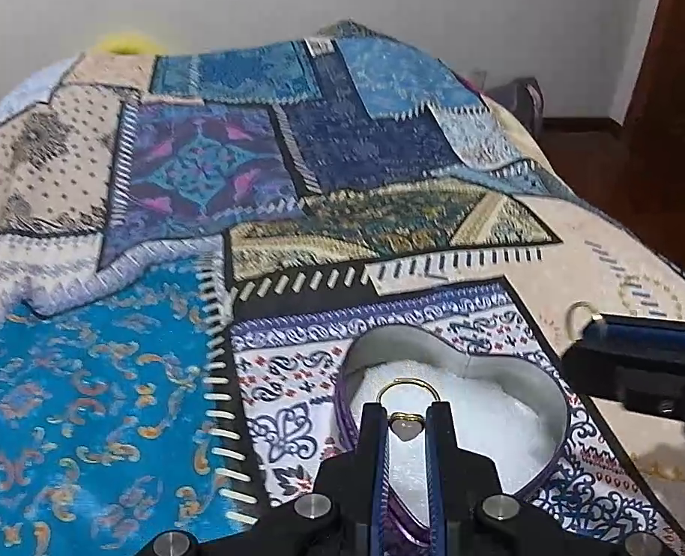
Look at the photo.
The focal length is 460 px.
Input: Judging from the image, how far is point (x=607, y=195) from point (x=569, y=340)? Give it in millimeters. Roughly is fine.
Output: 1571 millimeters
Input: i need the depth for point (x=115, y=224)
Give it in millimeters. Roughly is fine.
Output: 410 millimeters
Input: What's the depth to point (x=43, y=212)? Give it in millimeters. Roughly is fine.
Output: 399 millimeters
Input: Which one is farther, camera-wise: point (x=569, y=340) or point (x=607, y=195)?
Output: point (x=607, y=195)
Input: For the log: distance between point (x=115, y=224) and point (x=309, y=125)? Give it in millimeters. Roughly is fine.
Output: 283 millimeters
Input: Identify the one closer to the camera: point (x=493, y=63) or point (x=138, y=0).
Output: point (x=138, y=0)
